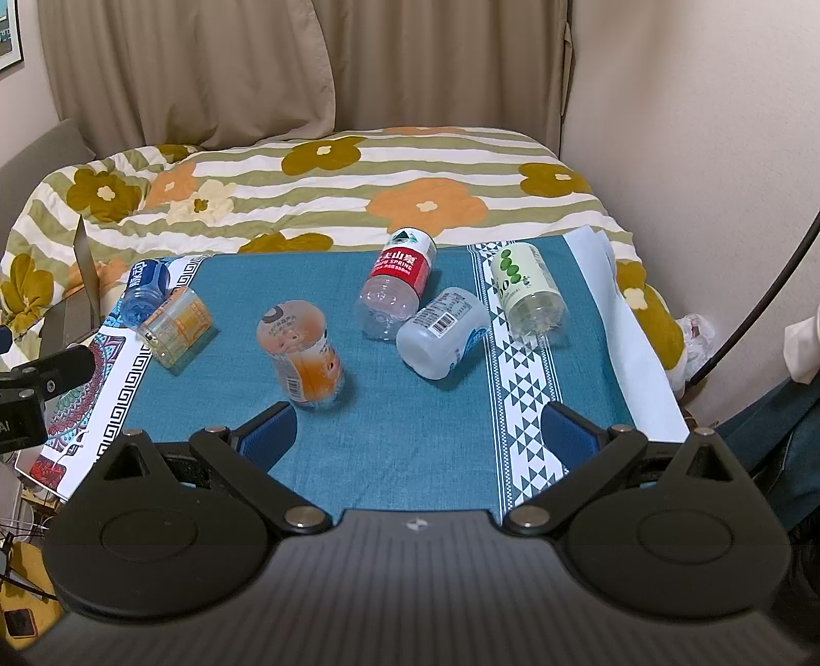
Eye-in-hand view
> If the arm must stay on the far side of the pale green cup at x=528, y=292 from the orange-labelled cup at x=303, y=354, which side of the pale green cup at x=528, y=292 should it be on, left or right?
right
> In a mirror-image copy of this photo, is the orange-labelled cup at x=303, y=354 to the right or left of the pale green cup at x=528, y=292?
right
